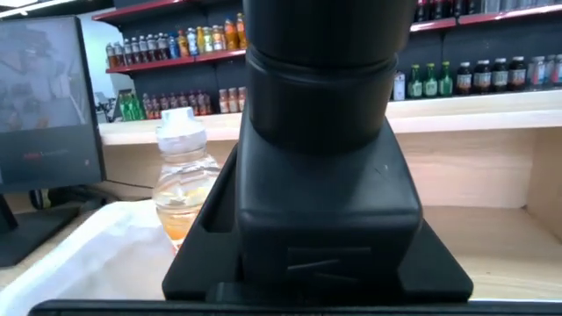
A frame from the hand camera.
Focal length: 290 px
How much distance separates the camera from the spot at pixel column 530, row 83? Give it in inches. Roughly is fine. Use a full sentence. In this image, the depth of the spot at pixel column 530, row 83 is roughly 57 inches.
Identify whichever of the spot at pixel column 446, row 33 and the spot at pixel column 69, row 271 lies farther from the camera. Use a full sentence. Comparing the spot at pixel column 446, row 33 with the spot at pixel column 69, row 271, the object at greater depth is the spot at pixel column 446, row 33.
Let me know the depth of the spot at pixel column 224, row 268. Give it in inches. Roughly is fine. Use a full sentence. The range from the camera to the spot at pixel column 224, row 268 is 3 inches.
